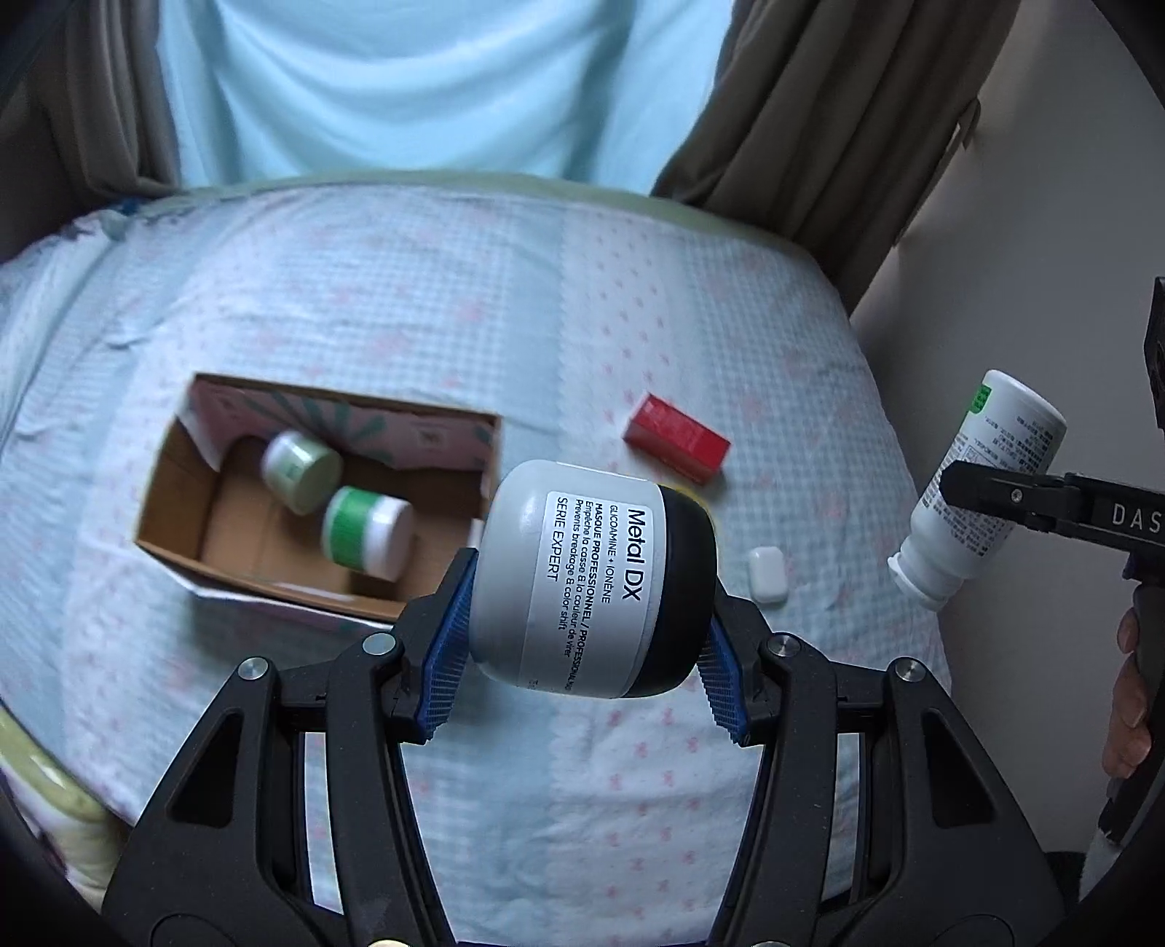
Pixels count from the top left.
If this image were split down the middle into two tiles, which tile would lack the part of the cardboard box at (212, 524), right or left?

right

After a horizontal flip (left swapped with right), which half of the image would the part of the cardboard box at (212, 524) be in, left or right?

right

